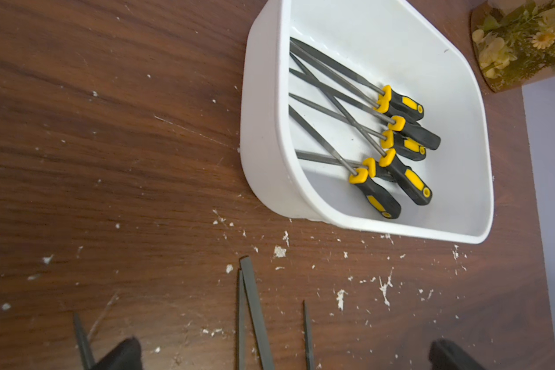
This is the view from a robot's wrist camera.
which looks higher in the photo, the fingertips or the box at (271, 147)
the box at (271, 147)

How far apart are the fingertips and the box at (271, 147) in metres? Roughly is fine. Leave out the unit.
0.08

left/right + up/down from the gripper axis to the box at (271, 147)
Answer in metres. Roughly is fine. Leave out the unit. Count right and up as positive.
-0.01, 0.03

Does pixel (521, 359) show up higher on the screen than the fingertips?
no

